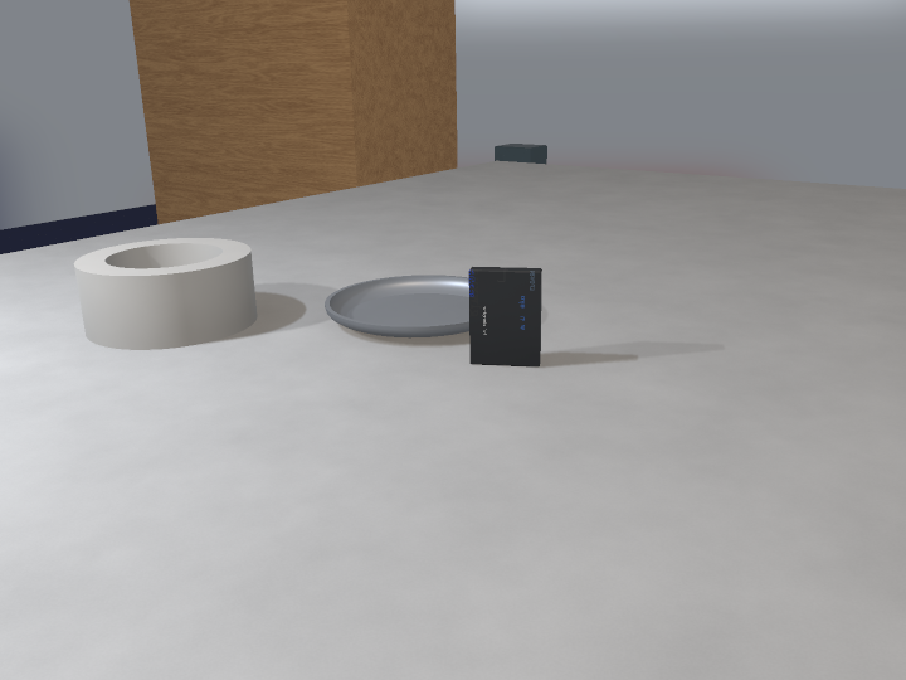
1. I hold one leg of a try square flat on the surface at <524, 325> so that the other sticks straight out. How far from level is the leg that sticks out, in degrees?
0
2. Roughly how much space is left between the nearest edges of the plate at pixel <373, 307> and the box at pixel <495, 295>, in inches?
1.1
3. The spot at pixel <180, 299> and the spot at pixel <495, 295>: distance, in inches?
7.9
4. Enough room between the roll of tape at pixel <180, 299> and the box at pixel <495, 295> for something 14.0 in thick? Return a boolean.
False
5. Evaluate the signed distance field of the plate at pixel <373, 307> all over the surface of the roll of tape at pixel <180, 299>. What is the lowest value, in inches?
1.9
